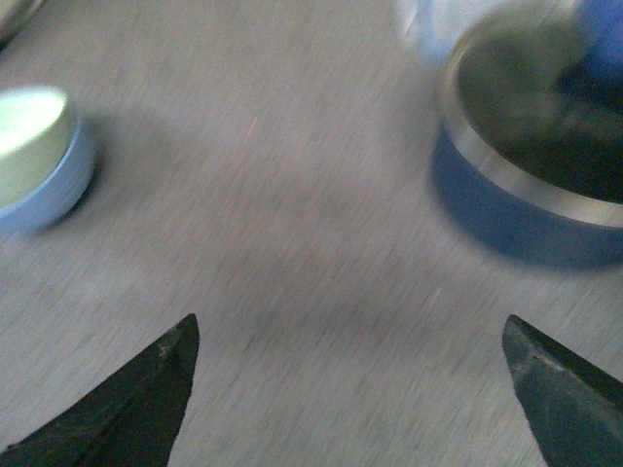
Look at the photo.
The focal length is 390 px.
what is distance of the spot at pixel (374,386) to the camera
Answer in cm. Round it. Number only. 25
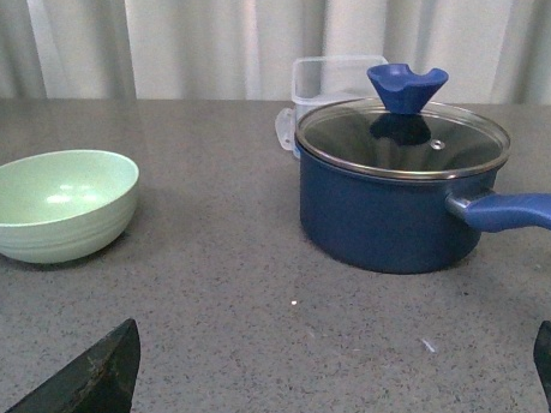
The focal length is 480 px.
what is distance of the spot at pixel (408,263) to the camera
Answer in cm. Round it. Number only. 36
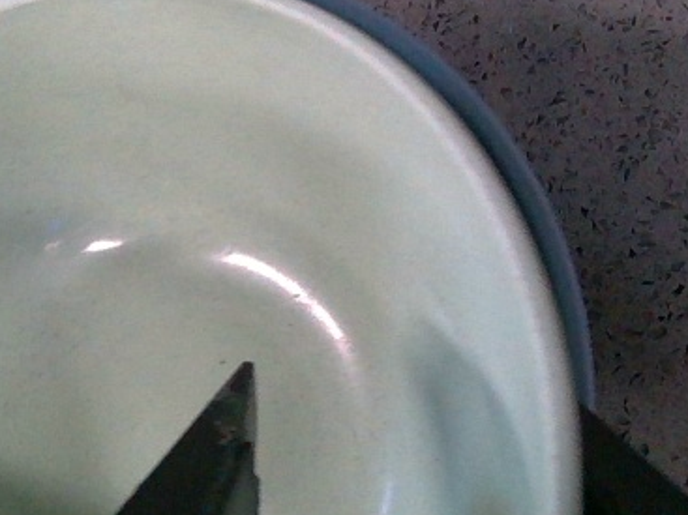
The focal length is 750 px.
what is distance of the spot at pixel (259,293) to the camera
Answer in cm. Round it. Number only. 14
